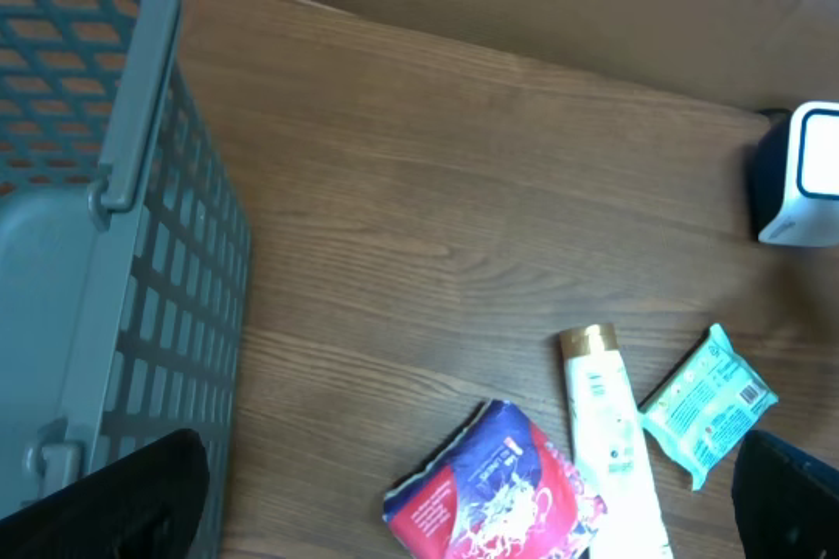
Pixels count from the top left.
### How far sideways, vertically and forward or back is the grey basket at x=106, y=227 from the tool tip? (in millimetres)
left by 142 mm; up by 3 mm; forward by 118 mm

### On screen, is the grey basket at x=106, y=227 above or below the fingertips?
above

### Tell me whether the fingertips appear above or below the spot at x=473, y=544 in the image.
above

